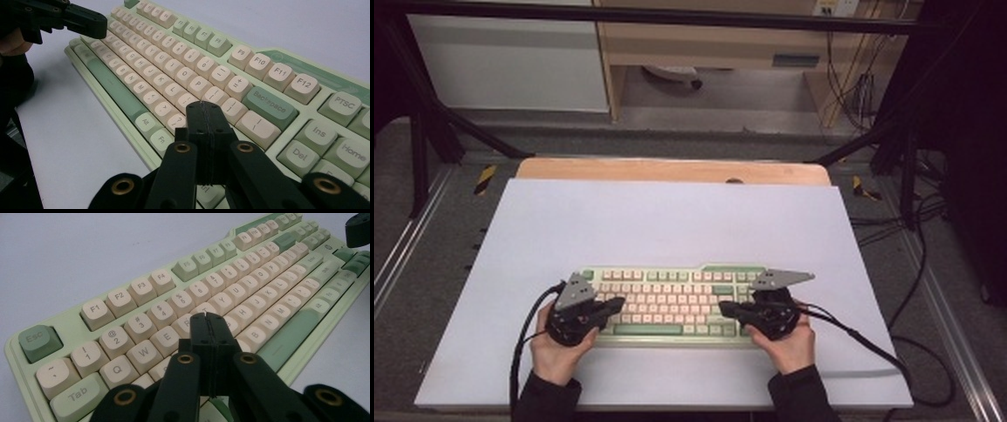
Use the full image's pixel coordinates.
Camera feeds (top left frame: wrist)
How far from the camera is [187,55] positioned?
0.187 metres

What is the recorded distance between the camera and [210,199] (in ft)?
0.386

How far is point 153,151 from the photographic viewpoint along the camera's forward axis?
150 mm

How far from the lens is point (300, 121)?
13.2 cm

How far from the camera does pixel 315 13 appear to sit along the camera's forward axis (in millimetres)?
227

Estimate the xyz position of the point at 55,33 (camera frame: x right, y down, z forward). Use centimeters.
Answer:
(-24.6, -13.5, 35.8)

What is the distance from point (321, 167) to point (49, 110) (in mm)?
286

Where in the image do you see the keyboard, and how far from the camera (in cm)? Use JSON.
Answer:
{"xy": [271, 105], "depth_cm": 13.7}

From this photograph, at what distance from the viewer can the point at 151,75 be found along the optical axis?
18.9 centimetres

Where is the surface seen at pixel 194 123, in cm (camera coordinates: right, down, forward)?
(0.4, 0.8, 8.5)

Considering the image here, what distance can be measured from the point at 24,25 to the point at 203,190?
0.232 metres

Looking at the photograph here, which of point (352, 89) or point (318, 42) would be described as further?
point (318, 42)

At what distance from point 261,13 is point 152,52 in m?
0.159

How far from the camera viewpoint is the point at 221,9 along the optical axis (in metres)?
0.279

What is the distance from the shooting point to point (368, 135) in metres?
0.113

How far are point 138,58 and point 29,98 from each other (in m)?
0.179

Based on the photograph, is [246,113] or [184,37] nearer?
[246,113]

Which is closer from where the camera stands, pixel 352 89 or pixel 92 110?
pixel 352 89
